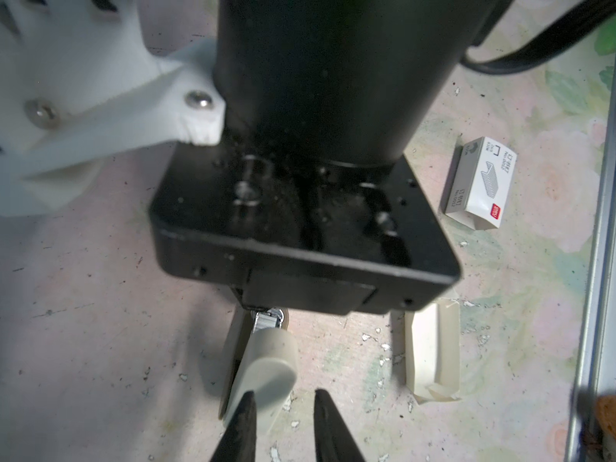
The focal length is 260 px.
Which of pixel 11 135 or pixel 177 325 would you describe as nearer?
pixel 11 135

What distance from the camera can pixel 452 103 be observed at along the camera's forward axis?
218mm

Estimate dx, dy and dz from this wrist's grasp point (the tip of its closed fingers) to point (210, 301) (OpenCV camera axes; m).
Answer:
(-0.050, -0.018, 0.060)

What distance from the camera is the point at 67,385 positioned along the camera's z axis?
0.123 m

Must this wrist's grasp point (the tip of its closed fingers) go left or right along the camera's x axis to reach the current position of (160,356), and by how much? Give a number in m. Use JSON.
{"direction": "left", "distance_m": 0.076}

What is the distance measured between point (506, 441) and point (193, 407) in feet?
0.735

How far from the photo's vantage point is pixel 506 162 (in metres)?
0.203

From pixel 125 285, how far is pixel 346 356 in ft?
0.466

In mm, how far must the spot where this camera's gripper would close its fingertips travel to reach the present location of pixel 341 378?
88

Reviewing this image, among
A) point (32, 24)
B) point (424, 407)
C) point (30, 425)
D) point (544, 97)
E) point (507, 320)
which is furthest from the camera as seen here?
point (544, 97)

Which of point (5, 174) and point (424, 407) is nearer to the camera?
point (5, 174)

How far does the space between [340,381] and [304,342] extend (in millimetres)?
34

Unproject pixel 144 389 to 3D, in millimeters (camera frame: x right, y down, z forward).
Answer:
(-93, 84, 133)

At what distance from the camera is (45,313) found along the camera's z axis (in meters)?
0.125

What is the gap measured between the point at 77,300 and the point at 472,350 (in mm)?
260

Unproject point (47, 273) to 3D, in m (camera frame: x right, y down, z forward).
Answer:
(-0.143, 0.021, 0.128)

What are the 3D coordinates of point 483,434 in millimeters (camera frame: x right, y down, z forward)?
(126, 137, 189)

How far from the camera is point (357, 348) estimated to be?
0.562ft

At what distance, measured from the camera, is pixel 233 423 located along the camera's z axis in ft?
0.234

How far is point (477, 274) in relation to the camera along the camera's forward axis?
0.671ft

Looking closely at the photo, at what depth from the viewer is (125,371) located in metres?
0.132

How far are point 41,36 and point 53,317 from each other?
0.133 metres

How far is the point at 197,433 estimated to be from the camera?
0.138m

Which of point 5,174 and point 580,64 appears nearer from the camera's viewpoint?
point 5,174

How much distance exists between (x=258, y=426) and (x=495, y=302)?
19.1cm

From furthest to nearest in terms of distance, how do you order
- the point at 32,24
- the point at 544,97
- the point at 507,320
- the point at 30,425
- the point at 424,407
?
the point at 544,97 > the point at 507,320 > the point at 424,407 > the point at 30,425 > the point at 32,24

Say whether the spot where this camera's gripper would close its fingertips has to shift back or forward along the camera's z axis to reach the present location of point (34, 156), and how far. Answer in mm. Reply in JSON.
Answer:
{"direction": "back", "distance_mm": 25}
